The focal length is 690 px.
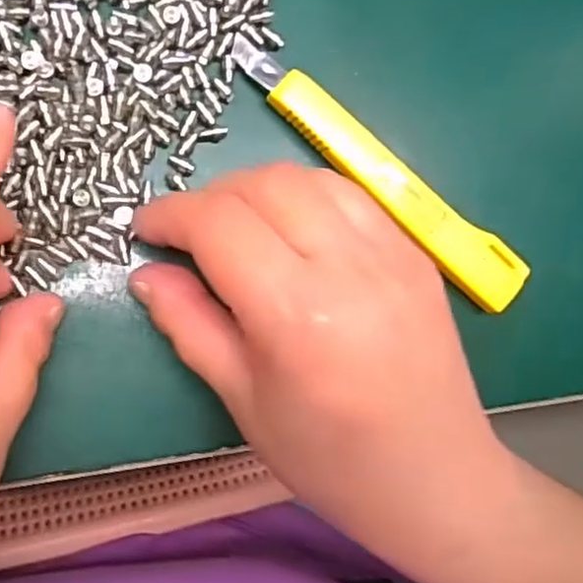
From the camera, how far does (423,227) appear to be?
25.7cm

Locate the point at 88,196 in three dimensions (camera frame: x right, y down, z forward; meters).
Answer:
(-0.069, -0.032, 0.225)

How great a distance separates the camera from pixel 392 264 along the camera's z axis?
0.646 ft

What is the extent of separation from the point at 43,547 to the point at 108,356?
7.27 inches

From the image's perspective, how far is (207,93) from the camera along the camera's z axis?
0.791ft

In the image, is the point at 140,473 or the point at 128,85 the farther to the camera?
the point at 140,473

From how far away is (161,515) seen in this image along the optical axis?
1.266 ft

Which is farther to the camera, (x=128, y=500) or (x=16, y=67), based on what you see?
(x=128, y=500)

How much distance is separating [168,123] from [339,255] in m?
0.088

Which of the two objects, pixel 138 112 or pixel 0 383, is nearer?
pixel 0 383

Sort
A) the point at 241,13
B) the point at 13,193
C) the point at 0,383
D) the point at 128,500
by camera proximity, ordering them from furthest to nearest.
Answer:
the point at 128,500 → the point at 241,13 → the point at 13,193 → the point at 0,383

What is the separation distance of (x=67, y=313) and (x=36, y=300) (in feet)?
0.057

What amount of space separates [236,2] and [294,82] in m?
0.037

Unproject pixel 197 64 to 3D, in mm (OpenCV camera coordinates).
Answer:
(-34, -82, 241)

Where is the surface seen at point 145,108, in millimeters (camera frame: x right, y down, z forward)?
(-52, -64, 234)

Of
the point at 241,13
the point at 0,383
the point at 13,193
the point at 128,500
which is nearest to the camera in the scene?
the point at 0,383

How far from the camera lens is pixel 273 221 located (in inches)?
7.68

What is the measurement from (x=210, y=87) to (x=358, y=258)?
0.307ft

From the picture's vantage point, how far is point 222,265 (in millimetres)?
188

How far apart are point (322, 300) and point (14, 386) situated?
9.5cm

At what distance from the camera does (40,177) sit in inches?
8.62

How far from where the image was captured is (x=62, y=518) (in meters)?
0.375

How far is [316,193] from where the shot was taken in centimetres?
20.6
